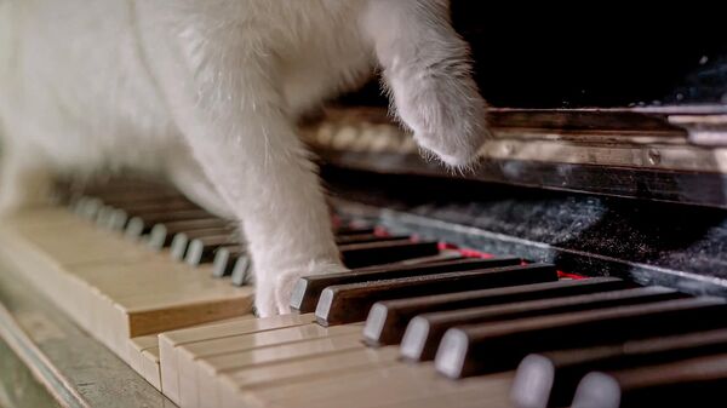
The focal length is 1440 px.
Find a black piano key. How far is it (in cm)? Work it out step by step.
Location: (442, 321)
Edges: (406, 335), (682, 294)
Size in pixels = √((682 − 406)² + (335 − 294)²) = 279 px
Physical size ≈ 7.5 cm
Depth = focal length × physical size ÷ size in pixels = 1440 × 7.5 ÷ 279 = 38.7 cm
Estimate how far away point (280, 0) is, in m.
0.469
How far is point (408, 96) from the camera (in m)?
0.441
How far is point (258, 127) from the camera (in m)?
0.480
